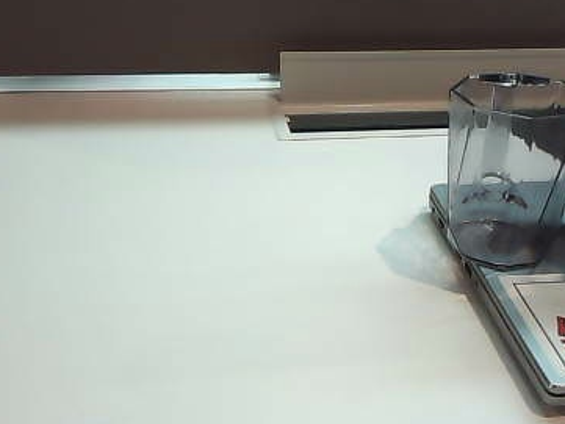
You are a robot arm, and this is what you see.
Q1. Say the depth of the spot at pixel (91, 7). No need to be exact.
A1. 0.73m

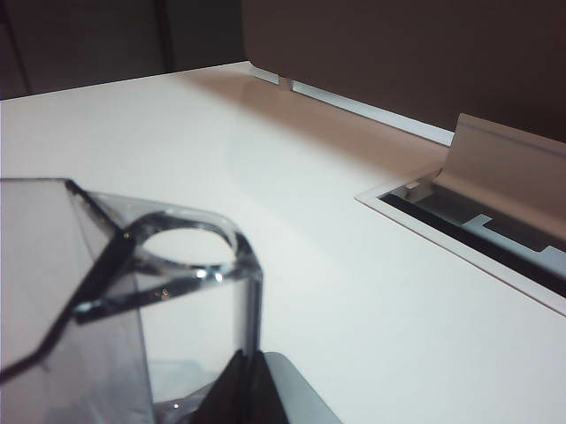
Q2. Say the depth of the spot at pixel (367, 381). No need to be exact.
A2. 0.19m

